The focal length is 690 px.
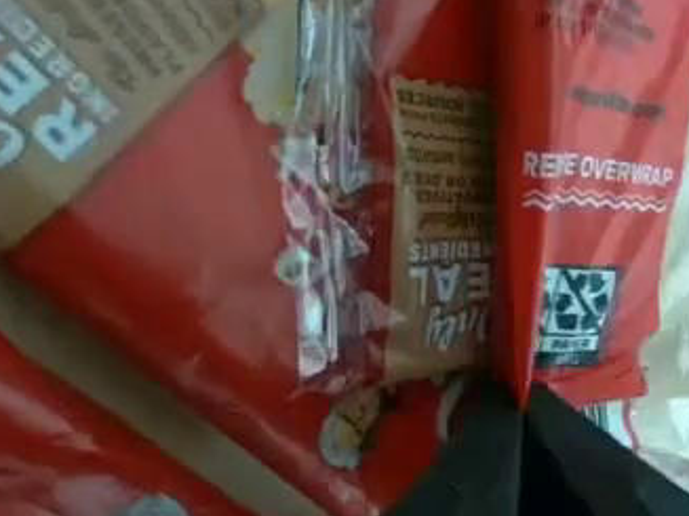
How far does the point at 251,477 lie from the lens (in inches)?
3.94

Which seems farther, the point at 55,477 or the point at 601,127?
the point at 601,127

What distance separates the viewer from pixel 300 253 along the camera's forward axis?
96 millimetres

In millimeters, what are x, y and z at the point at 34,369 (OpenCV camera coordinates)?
(-37, 14, 88)

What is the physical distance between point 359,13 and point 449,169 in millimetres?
25

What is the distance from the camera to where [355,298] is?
10.0 cm

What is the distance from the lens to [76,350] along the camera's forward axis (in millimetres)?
92

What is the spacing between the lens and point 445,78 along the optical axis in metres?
0.102

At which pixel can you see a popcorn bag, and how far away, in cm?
(477, 226), 10.4 cm

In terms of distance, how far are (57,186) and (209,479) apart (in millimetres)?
43

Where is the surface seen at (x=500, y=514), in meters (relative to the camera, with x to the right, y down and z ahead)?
(0.015, 0.024, 0.061)

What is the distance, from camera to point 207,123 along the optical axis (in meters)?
0.092

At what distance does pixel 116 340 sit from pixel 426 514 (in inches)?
1.85

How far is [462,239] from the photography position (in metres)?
0.102

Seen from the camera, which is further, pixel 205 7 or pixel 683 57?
pixel 683 57

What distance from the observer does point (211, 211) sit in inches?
3.61

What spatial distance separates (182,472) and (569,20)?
3.44 inches
